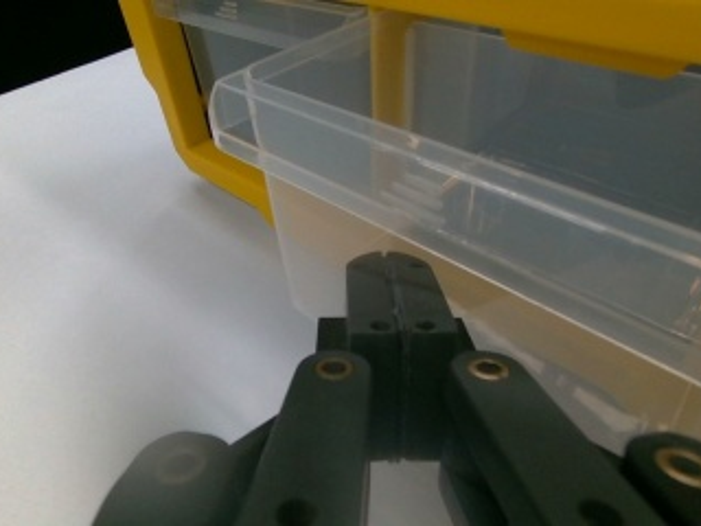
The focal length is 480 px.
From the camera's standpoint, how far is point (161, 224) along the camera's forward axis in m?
0.245

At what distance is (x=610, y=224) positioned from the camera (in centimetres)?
6.1

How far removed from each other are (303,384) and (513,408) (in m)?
0.029

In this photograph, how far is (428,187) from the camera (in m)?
0.079

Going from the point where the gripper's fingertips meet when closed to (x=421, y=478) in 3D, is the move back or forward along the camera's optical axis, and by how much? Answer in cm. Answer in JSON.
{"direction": "forward", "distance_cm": 3.2}

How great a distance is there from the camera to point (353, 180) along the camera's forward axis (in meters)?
0.091

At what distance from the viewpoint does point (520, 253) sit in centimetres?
7.3

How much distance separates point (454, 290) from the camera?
0.099 meters

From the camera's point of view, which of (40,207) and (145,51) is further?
(40,207)

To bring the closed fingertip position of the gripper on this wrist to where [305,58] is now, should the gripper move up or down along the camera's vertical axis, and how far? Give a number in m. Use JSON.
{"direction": "up", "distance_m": 0.055}

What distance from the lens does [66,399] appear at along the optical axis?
0.171 metres

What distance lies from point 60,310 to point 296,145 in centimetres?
16.5

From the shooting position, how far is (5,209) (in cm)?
26.2

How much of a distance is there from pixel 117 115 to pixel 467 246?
1.117 ft

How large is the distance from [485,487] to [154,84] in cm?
24.0

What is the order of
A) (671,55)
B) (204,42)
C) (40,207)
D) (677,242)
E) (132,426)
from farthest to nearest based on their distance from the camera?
(40,207), (204,42), (132,426), (671,55), (677,242)

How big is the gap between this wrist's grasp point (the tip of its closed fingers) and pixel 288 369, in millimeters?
78

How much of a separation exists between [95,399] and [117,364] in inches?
0.61

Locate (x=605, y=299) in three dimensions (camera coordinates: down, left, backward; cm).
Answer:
(0.5, -3.5, -6.5)

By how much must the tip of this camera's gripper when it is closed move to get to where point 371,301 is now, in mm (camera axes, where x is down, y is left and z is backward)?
(1, 3, 23)

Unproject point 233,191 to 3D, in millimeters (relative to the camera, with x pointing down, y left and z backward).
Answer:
(-36, 60, -241)

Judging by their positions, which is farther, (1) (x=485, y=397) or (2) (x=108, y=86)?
(2) (x=108, y=86)

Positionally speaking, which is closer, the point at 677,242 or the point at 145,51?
the point at 677,242

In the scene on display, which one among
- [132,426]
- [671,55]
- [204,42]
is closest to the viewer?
[671,55]

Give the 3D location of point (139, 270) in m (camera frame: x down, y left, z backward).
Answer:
(0.004, 0.098, -0.219)

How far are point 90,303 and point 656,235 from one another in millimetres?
212

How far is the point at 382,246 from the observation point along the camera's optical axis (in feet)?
0.339
